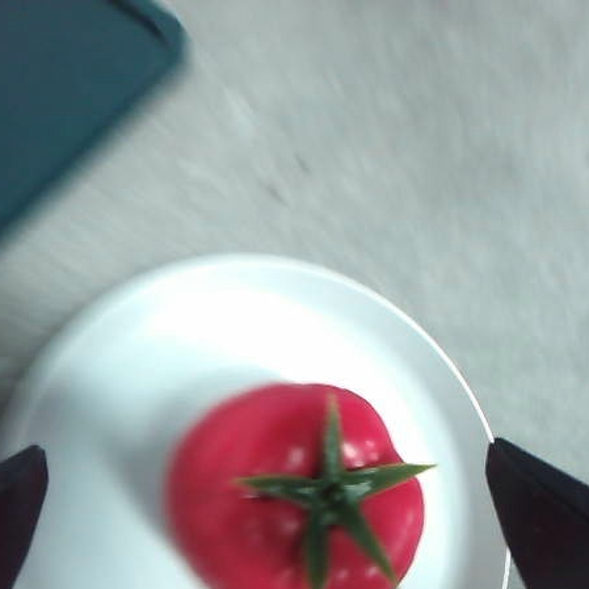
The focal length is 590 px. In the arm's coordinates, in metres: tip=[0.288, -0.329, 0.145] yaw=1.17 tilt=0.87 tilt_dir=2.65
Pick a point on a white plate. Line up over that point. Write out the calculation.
White plate: pixel (205, 328)
Going straight down, the gripper lands at: (255, 504)
Error right in the picture ≈ -0.017 m
Error up in the picture ≈ 0.084 m
Picture right, in the arm's axes = (cos(yaw), sin(yaw)) = (cos(1.17), sin(1.17)) = (0.390, 0.921)
Picture up, in the arm's axes = (-sin(yaw), cos(yaw)) = (-0.921, 0.390)
Move = error right * picture right + error up * picture up = -0.017 * (0.390, 0.921) + 0.084 * (-0.921, 0.390) = (-0.084, 0.017) m
New position = tip + move = (0.288, -0.329) + (-0.084, 0.017) = (0.204, -0.312) m
Length of the move = sqrt((-0.084)^2 + 0.017^2) = 0.086 m
Already lined up (within 0.02 m)? 0.086 >= 0.02, so no
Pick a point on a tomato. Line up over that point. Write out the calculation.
Tomato: pixel (295, 501)
Going straight down, the gripper lands at: (255, 504)
Error right in the picture ≈ 0.011 m
Error up in the picture ≈ 0.002 m
Picture right, in the arm's axes = (cos(yaw), sin(yaw)) = (cos(1.17), sin(1.17)) = (0.390, 0.921)
Picture up, in the arm's axes = (-sin(yaw), cos(yaw)) = (-0.921, 0.390)
Move = error right * picture right + error up * picture up = 0.011 * (0.390, 0.921) + 0.002 * (-0.921, 0.390) = (0.002, 0.011) m
New position = tip + move = (0.288, -0.329) + (0.002, 0.011) = (0.290, -0.318) m
Length of the move = sqrt(0.002^2 + 0.011^2) = 0.011 m
Already lined up (within 0.02 m)? 0.011 < 0.02, so yes
